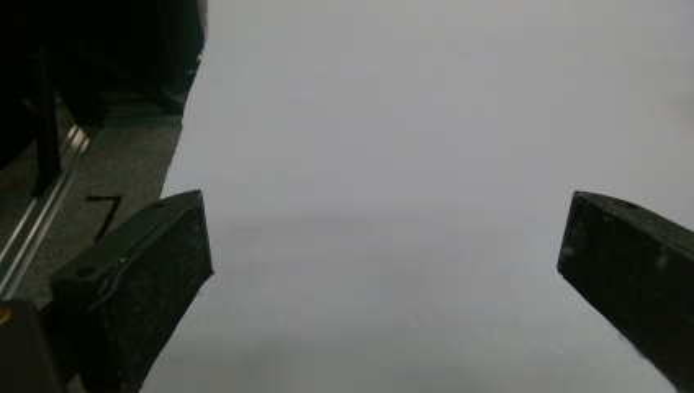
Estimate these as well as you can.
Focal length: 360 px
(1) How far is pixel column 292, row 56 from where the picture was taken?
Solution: The camera sees pixel column 292, row 56 at a depth of 0.279 metres.
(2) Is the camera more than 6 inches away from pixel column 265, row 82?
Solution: Yes
